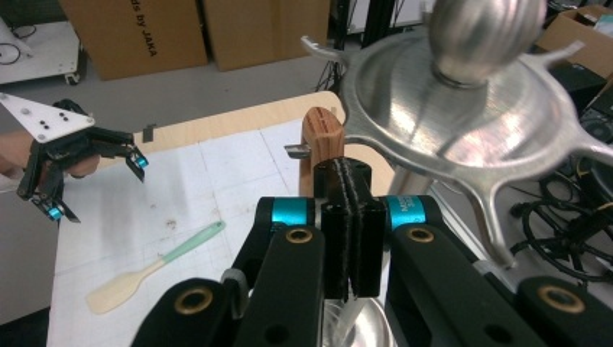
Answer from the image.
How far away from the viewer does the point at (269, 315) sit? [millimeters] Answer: 49 millimeters
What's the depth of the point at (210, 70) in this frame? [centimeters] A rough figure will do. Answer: 193 centimeters
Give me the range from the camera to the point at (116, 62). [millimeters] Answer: 1752 millimeters
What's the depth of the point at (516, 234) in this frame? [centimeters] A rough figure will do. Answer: 125 centimeters
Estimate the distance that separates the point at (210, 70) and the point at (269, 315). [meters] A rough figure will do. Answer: 2.07 meters
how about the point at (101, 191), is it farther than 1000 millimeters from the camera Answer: no
